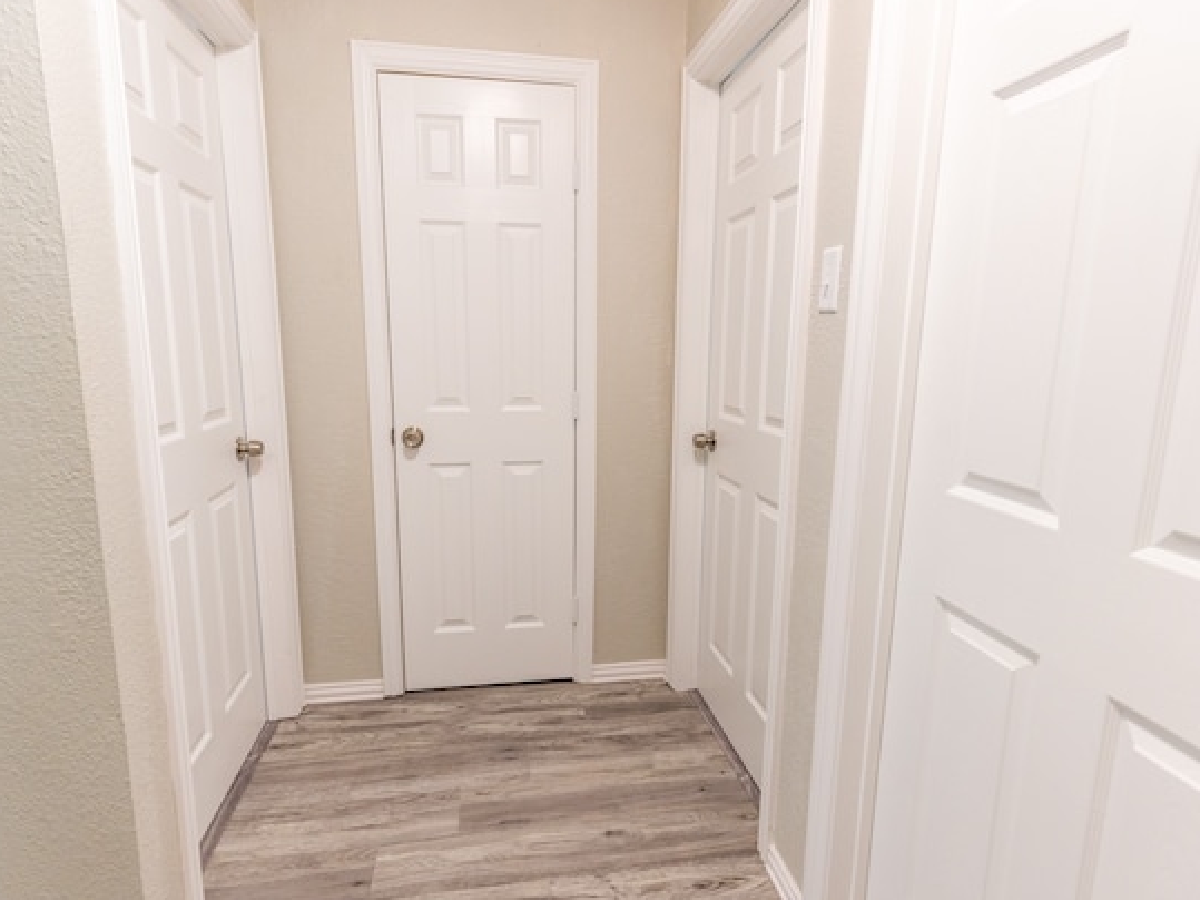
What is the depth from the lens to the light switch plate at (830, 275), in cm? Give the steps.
Edge pixels: (832, 245), (827, 313)
True size across the line of sight ~ 12.7 cm
Size in the image = sqrt((832 - 827)**2 + (313 - 245)**2) = 68 px
Focal length ~ 640 px
Depth = focal length * true size / size in the image = 640 * 12.7 / 68 = 119.5 cm
